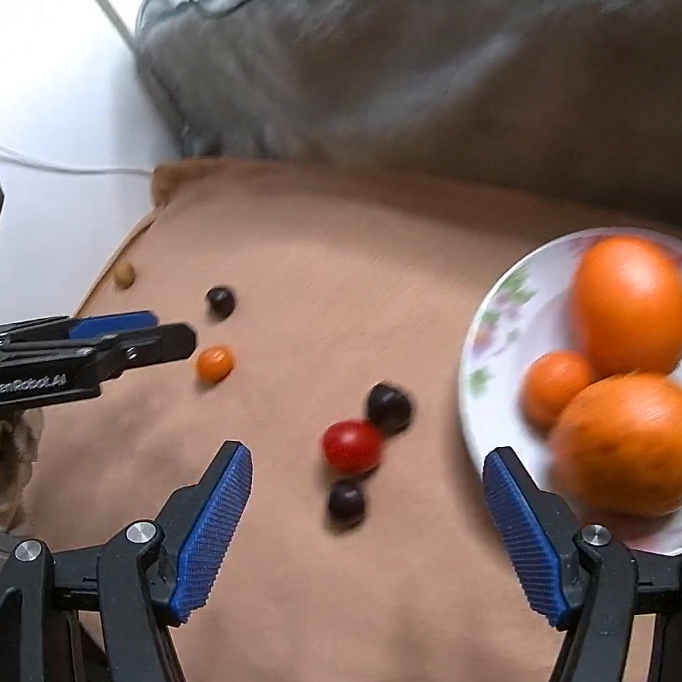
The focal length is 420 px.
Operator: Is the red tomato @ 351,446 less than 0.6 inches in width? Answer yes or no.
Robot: No
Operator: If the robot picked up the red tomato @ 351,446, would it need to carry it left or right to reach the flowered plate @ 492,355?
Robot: Right
